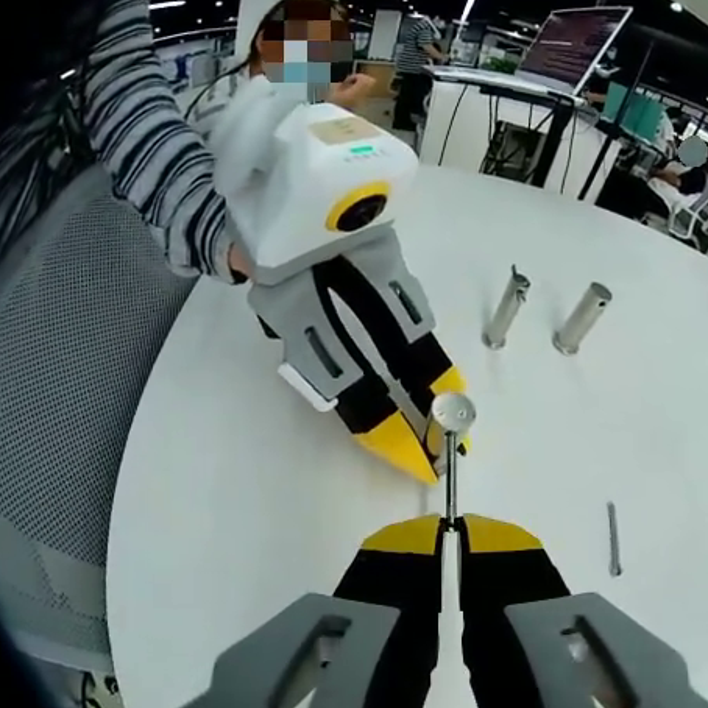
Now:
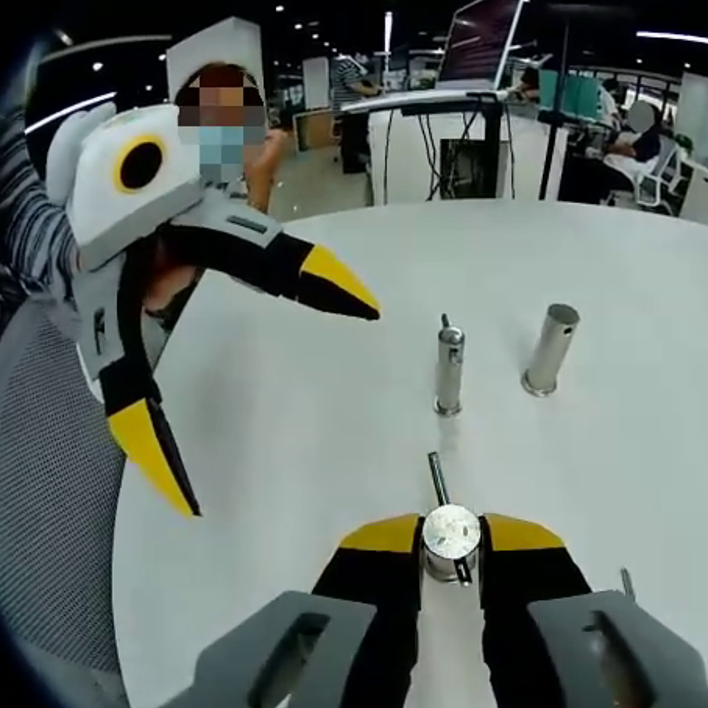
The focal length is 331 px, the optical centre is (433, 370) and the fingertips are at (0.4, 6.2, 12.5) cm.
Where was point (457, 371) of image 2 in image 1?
[514, 311]
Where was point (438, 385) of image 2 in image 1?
[494, 318]
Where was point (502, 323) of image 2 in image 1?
[543, 290]
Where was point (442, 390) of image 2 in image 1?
[494, 324]
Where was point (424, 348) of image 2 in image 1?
[479, 291]
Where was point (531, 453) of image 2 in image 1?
[552, 394]
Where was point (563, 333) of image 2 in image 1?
[597, 305]
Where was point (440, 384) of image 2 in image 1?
[496, 317]
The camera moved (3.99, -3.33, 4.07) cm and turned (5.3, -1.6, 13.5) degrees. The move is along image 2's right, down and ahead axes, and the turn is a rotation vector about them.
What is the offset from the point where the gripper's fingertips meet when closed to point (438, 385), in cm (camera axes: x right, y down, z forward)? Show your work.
Match in image 1: (494, 318)
Lens distortion: small
Without the rotation = (494, 318) rotated by (-5.3, 1.6, -13.5) degrees = (493, 335)
Disparity in x = 493 − 438 = 55 px
Pixels from centre = 493 − 433 = 60 px
Depth = (focal length × move right − pixels from centre × move ahead) ÷ disparity = (331 × 3.99 − 60 × 4.07) ÷ 55 = (1320.69 − 244.2) ÷ 55 = 1076.49 ÷ 55 = 19.6 cm
Right of the camera = (x − centre x) × depth ÷ focal length = (438 − 433) × 19.6 ÷ 331 = 0.3 cm
Down from the camera = (y − centre y) × depth ÷ focal length = (385 − 370) × 19.6 ÷ 331 = 0.9 cm
From the fingertips = (right, down, depth) − fingertips = (0.3, 0.9, 19.6) − (0.4, 6.2, 12.5) = (-0.1, -5.3, 7.1) cm
Between the fingers? no
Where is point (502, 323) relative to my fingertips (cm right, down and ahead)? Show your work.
Match in image 1: (543, 290)
Lens distortion: too large to triangulate
Estimated depth ≈ 26.4 cm
Right of the camera ≈ 5.7 cm
Down from the camera ≈ -3.8 cm
From the fingertips = (right, down, depth) − fingertips = (5.7, -3.8, 26.4) − (0.4, 6.2, 12.5) = (5.3, -10.0, 13.9) cm
Between the fingers? no
